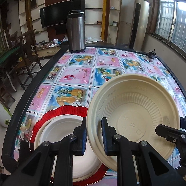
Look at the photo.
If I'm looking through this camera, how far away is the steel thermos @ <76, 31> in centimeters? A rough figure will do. 46 cm
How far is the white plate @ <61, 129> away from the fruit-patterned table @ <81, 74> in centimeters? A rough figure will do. 26 cm
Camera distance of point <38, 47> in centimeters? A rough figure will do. 201 cm
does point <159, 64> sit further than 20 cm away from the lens yes
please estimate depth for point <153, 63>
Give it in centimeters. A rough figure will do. 51 cm
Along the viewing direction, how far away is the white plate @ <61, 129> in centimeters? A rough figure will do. 18 cm
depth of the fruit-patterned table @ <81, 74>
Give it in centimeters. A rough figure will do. 38 cm
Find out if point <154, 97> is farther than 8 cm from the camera yes
